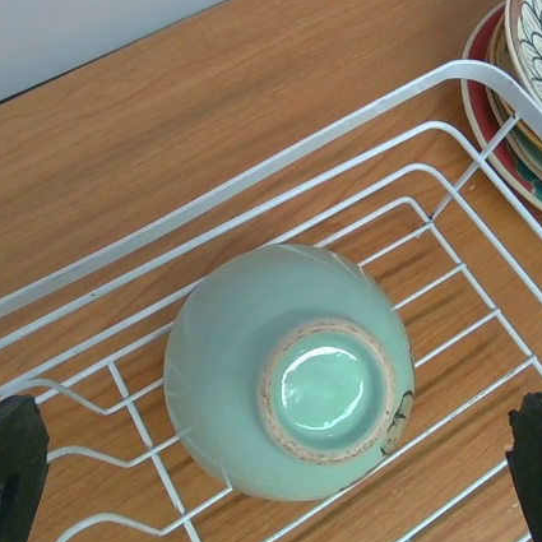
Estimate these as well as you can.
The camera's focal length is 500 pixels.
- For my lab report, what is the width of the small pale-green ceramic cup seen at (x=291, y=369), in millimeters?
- That'd be about 109 millimeters.
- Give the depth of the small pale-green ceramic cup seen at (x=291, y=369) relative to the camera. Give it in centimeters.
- Maybe 18.4 centimeters.
